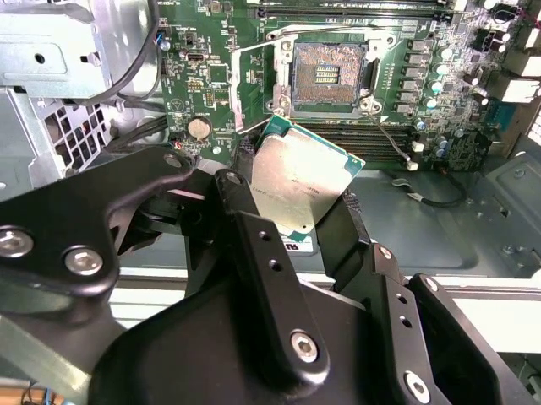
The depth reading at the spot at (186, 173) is 10.7 centimetres.
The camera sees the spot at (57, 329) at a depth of 6.2 centimetres.
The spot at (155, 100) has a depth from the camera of 31.7 centimetres.
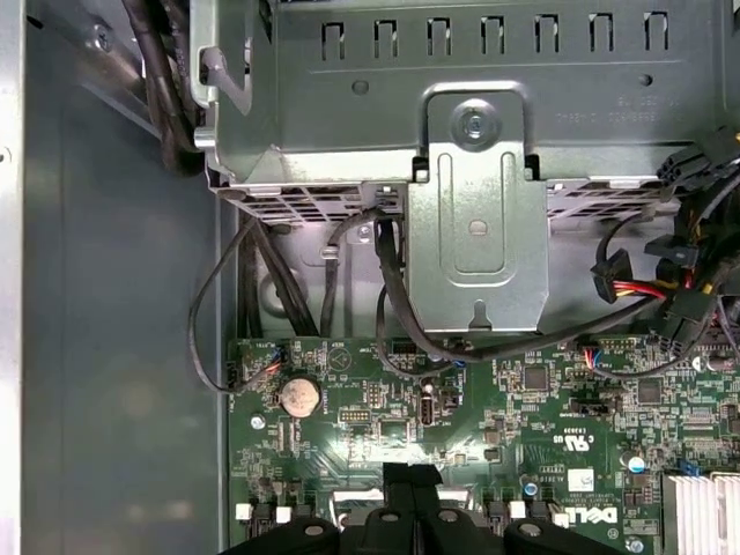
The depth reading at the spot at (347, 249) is 25.7 centimetres.
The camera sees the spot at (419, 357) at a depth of 24.0 centimetres.
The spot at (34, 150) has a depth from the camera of 11.3 centimetres.
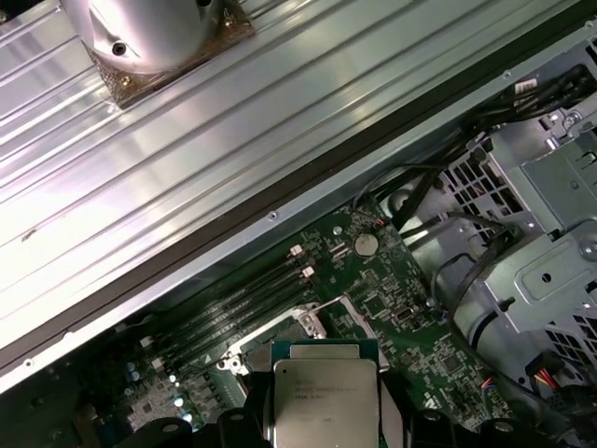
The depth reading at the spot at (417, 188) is 33.7 centimetres.
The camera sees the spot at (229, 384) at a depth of 31.5 centimetres.
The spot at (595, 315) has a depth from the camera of 24.2 centimetres.
